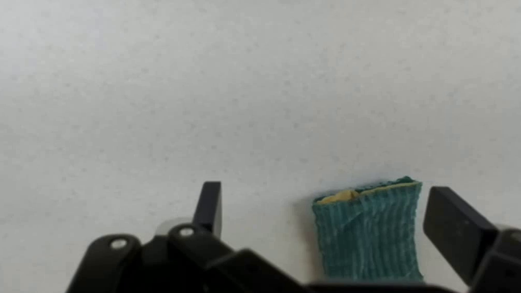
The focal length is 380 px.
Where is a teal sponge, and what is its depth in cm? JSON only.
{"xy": [367, 215], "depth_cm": 27.8}
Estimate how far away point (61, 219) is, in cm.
30.7
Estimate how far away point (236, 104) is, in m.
0.28
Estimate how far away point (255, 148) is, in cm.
28.8
